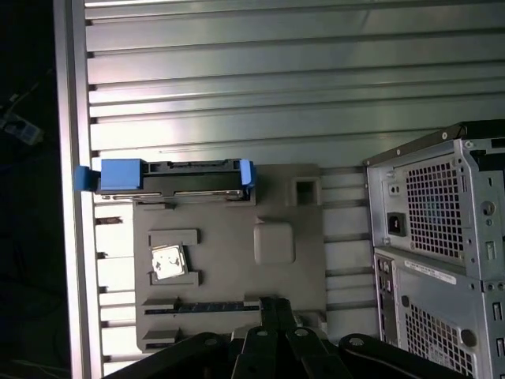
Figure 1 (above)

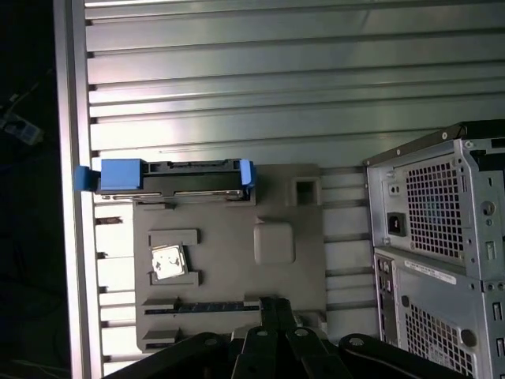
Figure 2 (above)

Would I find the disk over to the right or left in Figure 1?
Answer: left
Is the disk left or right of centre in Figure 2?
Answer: left
